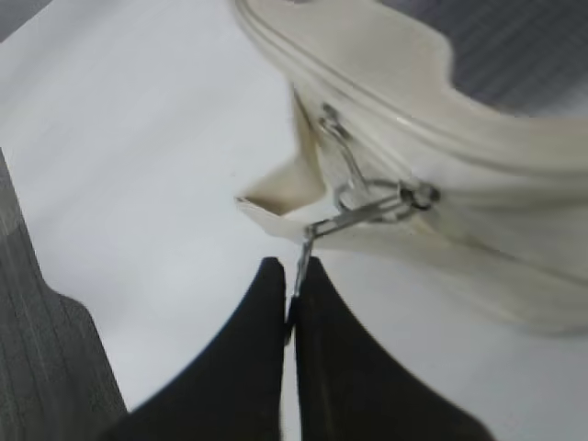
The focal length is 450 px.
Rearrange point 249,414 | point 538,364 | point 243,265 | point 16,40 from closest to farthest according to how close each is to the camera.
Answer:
point 249,414, point 538,364, point 243,265, point 16,40

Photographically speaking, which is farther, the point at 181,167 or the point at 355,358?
the point at 181,167

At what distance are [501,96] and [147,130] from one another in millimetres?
227

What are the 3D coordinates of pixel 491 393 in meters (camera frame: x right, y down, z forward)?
(0.082, 0.079, 0.190)

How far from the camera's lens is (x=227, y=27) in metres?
0.323

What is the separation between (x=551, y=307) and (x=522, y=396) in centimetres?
3.8

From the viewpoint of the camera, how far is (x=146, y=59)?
34.6cm

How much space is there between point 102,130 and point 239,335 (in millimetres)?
299

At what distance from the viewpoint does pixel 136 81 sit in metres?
0.342

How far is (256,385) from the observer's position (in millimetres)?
68

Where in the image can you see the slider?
[408,196]

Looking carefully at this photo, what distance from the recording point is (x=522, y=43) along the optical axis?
23.5 cm

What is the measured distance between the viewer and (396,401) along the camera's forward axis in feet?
0.205

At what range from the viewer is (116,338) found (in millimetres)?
270

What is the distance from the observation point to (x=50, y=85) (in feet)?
1.251

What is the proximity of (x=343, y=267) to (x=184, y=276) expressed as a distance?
0.097 metres

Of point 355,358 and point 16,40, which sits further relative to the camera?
point 16,40

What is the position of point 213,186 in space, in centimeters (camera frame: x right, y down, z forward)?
(-5.1, -1.1, 28.0)
